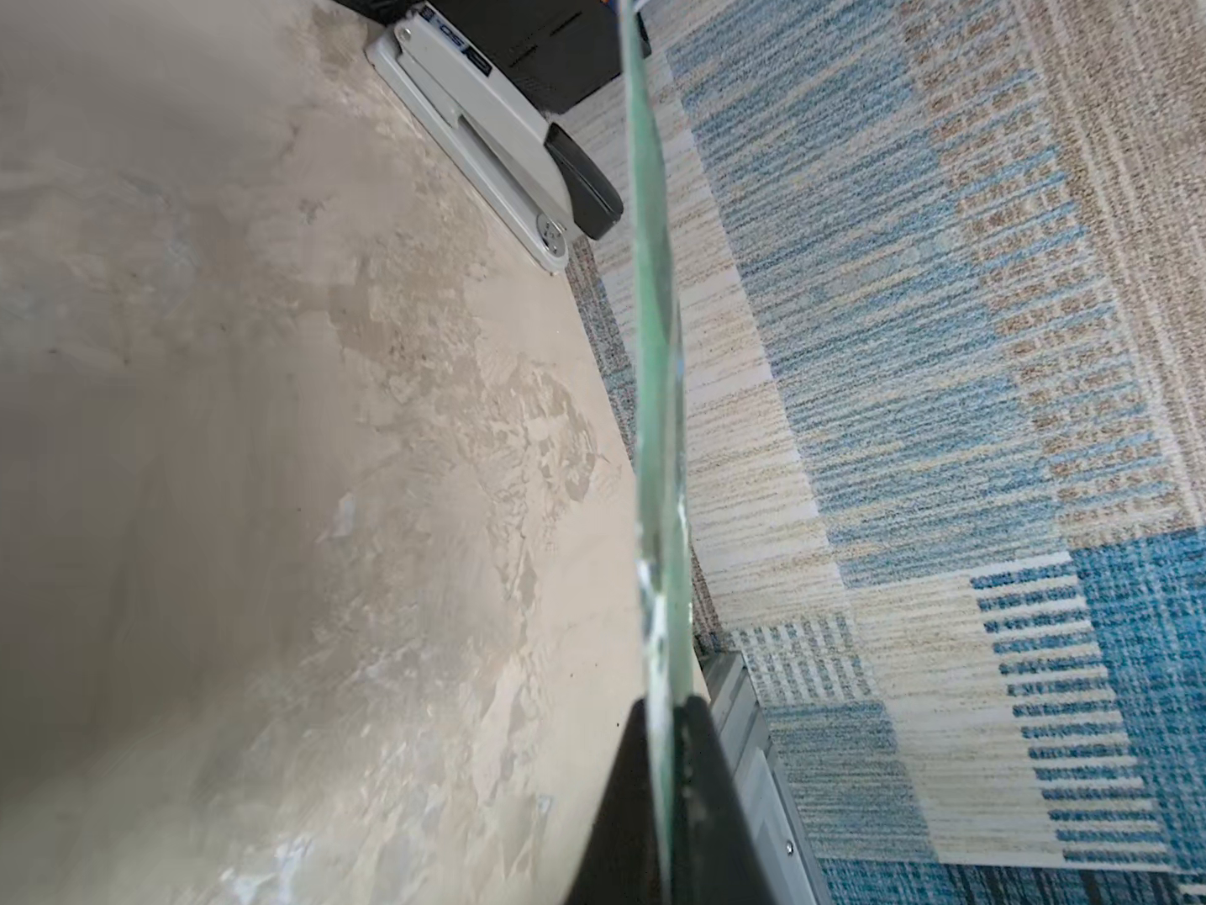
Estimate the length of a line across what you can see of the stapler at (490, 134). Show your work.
Physical size ≈ 5.2 cm
Edge pixels: (456, 164), (529, 102)
Size in pixels = √((529 − 456)² + (164 − 102)²) = 96 px
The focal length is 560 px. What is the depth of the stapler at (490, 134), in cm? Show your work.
Depth = focal length × physical size / size in pixels = 560 × 5.2 / 96 = 30.3 cm
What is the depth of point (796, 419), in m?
0.407
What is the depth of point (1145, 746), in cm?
35.3
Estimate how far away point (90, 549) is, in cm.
14.6
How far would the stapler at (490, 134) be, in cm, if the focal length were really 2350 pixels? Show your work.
Depth = focal length × physical size / size in pixels = 2350 × 5.2 / 96 = 127.3 cm
